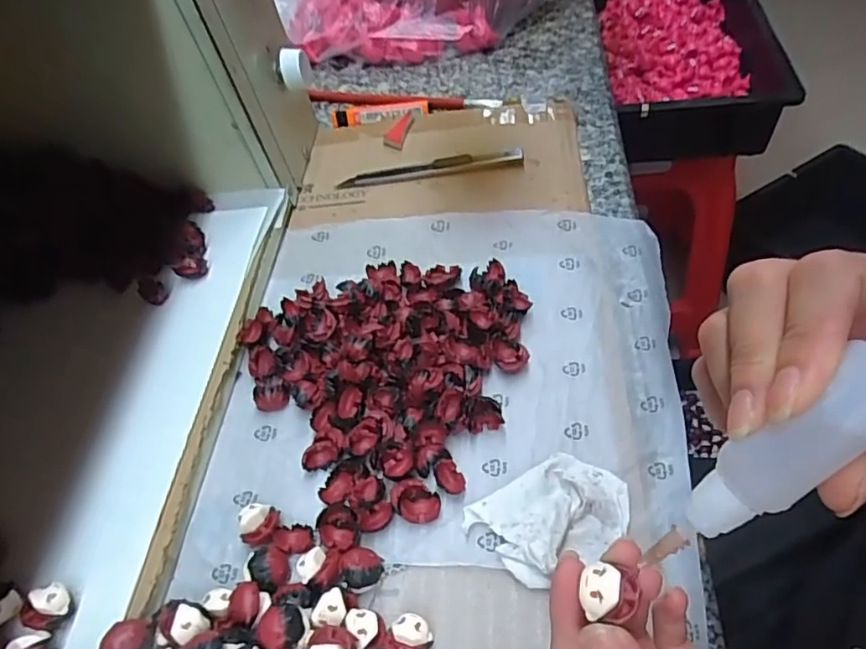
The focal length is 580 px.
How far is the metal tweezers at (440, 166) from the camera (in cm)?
42.3
